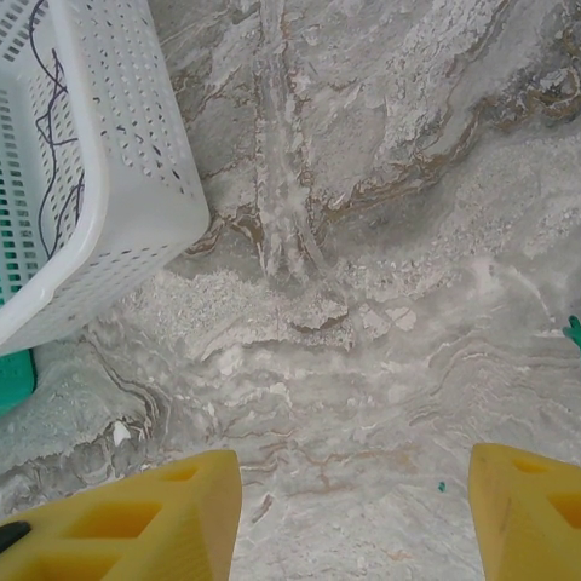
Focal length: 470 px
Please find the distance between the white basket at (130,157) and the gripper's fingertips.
Around 21.0 centimetres.
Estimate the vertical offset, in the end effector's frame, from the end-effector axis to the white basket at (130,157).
Up 3.1 centimetres.
